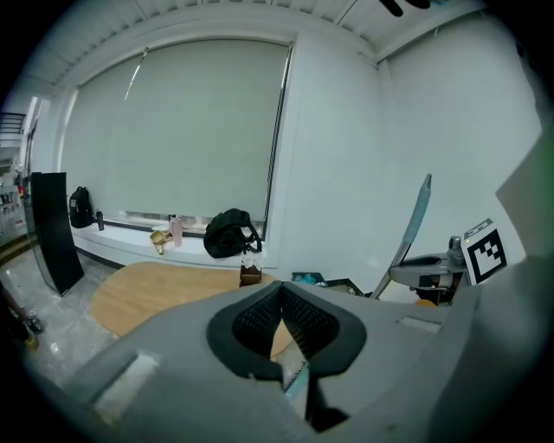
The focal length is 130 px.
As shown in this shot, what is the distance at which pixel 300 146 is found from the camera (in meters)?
0.882

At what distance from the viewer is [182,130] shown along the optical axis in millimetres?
847

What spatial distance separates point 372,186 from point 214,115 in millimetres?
1564

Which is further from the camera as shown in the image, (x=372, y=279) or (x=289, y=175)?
(x=372, y=279)

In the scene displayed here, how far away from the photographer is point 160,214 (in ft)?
3.254

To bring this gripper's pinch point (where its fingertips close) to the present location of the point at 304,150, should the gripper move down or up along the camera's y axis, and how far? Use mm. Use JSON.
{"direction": "up", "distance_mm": 564}

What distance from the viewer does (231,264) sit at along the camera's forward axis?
1008 mm

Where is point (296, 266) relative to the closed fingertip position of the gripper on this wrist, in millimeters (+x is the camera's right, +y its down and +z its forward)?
(154, 366, 1021)

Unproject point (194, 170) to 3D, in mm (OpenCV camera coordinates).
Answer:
(-719, -417, 967)

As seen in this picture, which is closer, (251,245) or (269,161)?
(269,161)

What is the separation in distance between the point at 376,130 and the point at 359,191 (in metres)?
0.663

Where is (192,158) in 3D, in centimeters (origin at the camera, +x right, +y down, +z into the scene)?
(-73.0, -51.9, 93.7)

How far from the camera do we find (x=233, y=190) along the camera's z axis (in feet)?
3.532

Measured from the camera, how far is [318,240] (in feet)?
3.613

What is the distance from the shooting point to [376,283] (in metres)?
1.034

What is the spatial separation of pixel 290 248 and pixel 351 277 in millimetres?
879

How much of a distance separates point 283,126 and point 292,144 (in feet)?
0.500

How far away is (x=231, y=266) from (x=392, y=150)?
74.63 inches

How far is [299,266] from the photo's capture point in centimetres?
113.9

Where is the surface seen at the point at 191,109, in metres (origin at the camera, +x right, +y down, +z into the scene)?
(-0.757, -0.964, 0.809)

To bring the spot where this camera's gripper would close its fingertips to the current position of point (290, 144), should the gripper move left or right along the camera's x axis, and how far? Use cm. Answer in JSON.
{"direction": "right", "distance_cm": 7.8}

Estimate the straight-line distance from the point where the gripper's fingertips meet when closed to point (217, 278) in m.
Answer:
0.681

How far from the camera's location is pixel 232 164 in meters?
1.020

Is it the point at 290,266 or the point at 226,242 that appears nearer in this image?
the point at 226,242

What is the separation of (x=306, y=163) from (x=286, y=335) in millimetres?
1014
